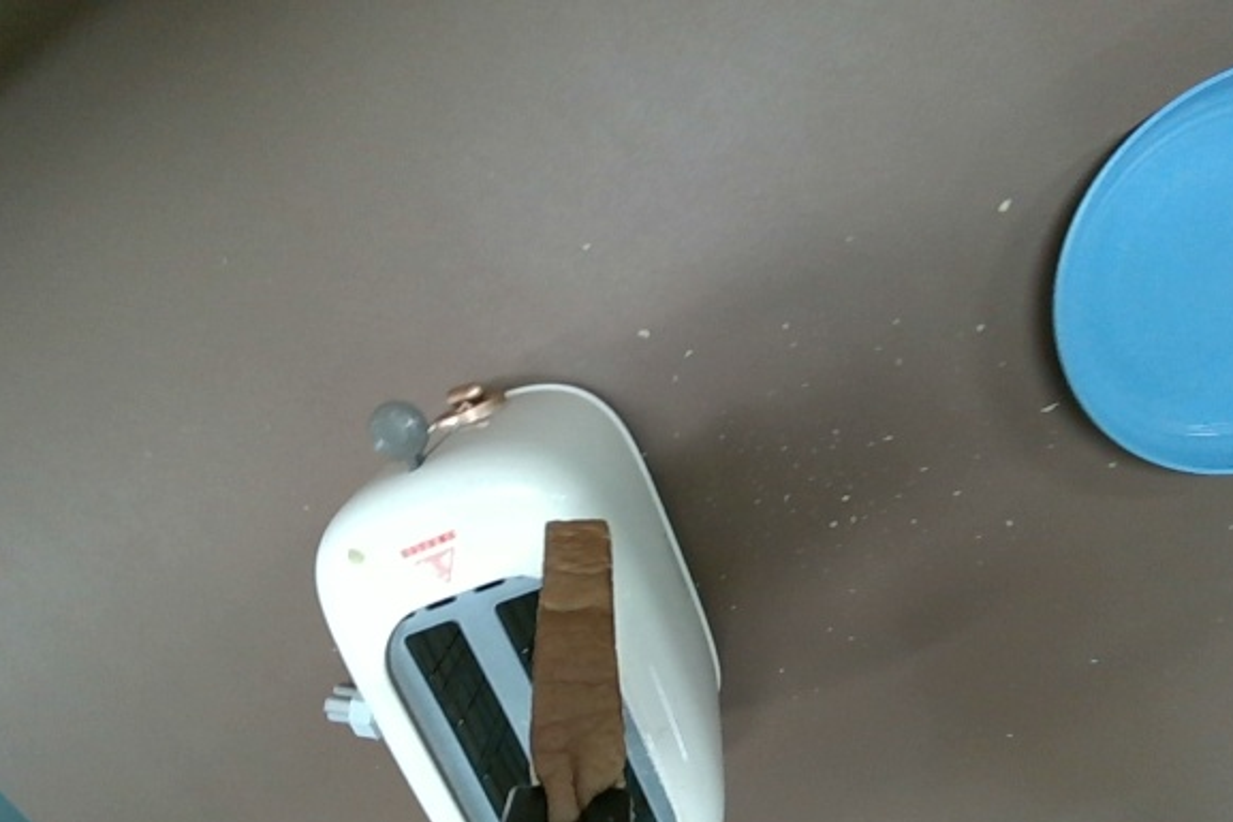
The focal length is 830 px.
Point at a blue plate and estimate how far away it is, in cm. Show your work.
Position in the image: (1176, 282)
Endpoints: (1175, 101), (1175, 468)
Apparent size = 468 − 101 = 367 px
True size ≈ 18.2 cm
Distance from the camera = focal length × true size ÷ apparent size = 830 × 18.2 ÷ 367 = 41.2 cm
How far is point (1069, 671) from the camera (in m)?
0.502
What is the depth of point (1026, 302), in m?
0.437
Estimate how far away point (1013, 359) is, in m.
0.447
